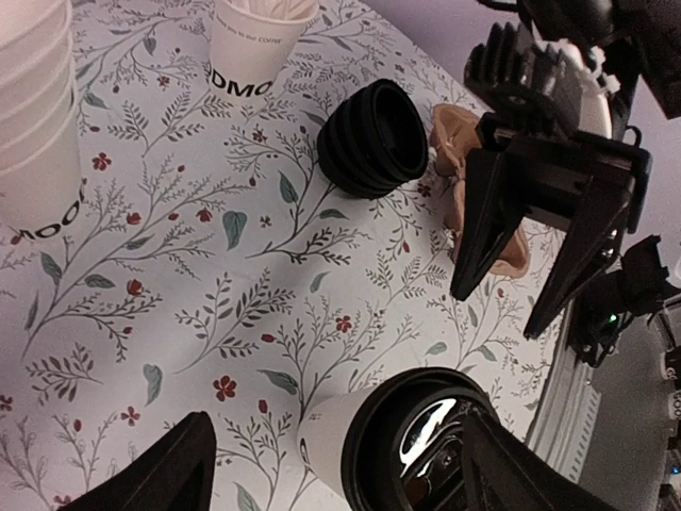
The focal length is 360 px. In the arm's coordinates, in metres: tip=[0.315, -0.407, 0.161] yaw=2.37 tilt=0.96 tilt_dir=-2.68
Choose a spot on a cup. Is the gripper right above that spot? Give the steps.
Cup: at (251, 45)
Spot straight below the gripper: (240, 415)
Error right in the image ~ -0.041 m, after correcting for the viewing angle (in raw pixels, the point is right of the landing spot)
Error up in the image ~ 0.259 m
Image right, in the arm's axes = (cos(yaw), sin(yaw)) = (cos(2.37), sin(2.37)) = (-0.717, 0.697)
Image up, in the arm's axes = (-sin(yaw), cos(yaw)) = (-0.697, -0.717)
Move = error right * image right + error up * image up = -0.041 * (-0.717, 0.697) + 0.259 * (-0.697, -0.717) = (-0.151, -0.214) m
New position = tip + move = (0.315, -0.407) + (-0.151, -0.214) = (0.164, -0.621) m
Length of the move = sqrt((-0.151)**2 + (-0.214)**2) = 0.262 m
Lined up (within 0.02 m)? 0.262 >= 0.02, so no
